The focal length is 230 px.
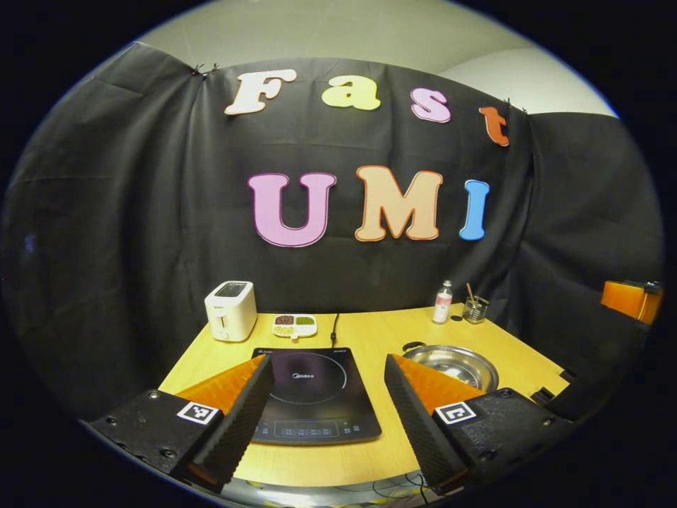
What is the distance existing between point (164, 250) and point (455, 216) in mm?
1126

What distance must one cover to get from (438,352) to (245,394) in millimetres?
534

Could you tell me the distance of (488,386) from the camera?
32.1 cm

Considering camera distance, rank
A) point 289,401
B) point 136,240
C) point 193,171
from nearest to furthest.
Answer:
point 289,401
point 136,240
point 193,171

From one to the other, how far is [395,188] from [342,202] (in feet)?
0.666

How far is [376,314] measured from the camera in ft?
2.767

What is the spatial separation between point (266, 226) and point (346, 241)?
28.5 cm

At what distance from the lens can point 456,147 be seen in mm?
775

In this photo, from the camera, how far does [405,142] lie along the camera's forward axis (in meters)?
0.753

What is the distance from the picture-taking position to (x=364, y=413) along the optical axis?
1.046 ft

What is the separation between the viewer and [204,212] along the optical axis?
702 mm

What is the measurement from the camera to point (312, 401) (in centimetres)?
34.6

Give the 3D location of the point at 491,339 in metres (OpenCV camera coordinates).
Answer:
(0.547, 0.339, 0.612)

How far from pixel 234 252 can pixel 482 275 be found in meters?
1.046

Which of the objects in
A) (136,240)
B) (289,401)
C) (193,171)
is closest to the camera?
(289,401)

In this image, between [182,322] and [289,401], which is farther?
[182,322]

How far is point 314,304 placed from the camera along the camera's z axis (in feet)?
2.693

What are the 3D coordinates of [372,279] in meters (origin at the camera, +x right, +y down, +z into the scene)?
(0.128, 0.106, 0.832)

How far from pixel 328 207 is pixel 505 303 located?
1.044 metres

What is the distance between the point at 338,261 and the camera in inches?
31.60

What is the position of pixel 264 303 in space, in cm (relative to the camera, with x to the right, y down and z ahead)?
(-27.8, 20.8, 79.2)

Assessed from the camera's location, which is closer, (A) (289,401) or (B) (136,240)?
(A) (289,401)

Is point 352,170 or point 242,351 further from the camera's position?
point 352,170
